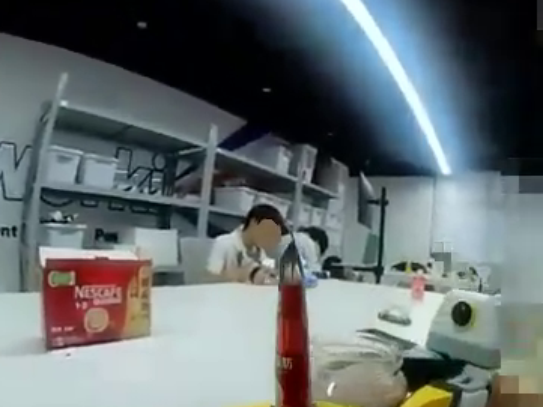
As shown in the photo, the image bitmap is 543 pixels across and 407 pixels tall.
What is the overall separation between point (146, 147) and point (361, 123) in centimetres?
267.4

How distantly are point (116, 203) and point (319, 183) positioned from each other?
127.20 inches

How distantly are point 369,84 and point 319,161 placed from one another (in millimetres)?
2087

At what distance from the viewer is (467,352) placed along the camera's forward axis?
0.213 meters

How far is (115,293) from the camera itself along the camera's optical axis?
1.836 feet

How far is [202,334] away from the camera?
0.687m

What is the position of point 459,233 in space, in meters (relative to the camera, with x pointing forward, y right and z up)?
(4.358, 2.939, -0.379)

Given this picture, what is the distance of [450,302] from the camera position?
0.246 m

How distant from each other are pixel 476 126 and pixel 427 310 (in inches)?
127.34

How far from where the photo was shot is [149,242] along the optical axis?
244.2 centimetres

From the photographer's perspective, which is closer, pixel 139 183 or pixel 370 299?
pixel 370 299

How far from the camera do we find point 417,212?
4933 mm

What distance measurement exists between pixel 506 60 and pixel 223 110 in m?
3.181

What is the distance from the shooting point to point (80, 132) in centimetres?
237.9

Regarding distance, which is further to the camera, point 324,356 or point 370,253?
point 370,253

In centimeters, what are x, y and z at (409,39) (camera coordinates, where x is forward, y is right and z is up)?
(220.7, 107.9, 141.6)

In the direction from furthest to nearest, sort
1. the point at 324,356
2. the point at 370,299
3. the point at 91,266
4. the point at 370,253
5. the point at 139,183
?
the point at 139,183
the point at 370,253
the point at 370,299
the point at 91,266
the point at 324,356

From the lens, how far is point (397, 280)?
10.649 ft

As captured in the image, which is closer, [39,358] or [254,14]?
[39,358]

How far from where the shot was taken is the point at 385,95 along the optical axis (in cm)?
323.0

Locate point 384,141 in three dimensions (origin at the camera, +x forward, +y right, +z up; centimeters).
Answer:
(447.1, 164.0, 96.1)

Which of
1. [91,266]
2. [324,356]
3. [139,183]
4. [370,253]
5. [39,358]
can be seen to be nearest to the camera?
[324,356]

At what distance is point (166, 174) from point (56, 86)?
1499 millimetres
